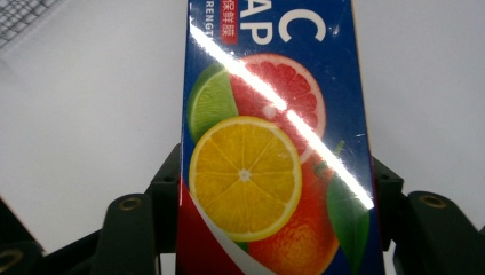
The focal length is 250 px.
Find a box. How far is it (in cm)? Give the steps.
Pixel: (278, 214)
Edge pixels: (182, 137), (367, 137)
Size in pixels = 367 − 182 = 185 px
Physical size ≈ 5.1 cm
Depth = focal length × physical size / size in pixels = 250 × 5.1 / 185 = 6.9 cm
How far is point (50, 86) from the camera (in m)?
0.251
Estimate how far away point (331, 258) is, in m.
0.062
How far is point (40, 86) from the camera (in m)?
0.252
